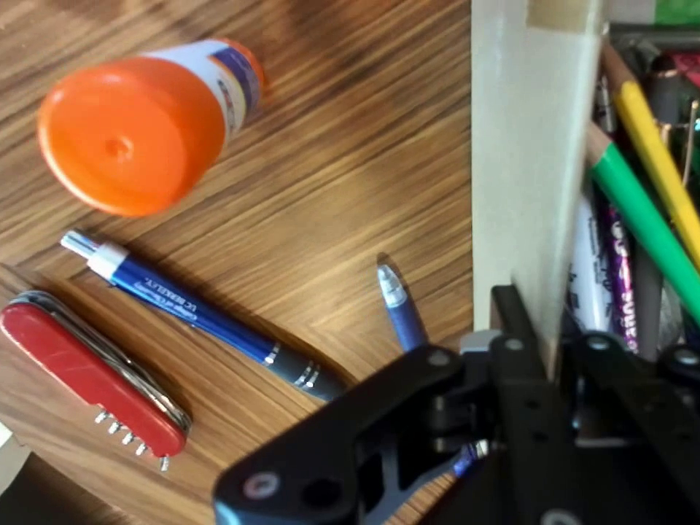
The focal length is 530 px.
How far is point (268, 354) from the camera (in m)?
0.227
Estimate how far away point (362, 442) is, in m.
0.095
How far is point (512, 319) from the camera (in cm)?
14.4
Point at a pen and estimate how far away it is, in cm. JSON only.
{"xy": [113, 263], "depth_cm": 19.8}
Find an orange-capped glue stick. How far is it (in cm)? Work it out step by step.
Pixel: (142, 115)
Endpoints: (139, 56), (173, 203)
Size in pixels = √((173 - 139)² + (203 - 56)²) = 151 px
Physical size ≈ 2.9 cm
Depth = focal length × physical size / size in pixels = 530 × 2.9 / 151 = 10.2 cm
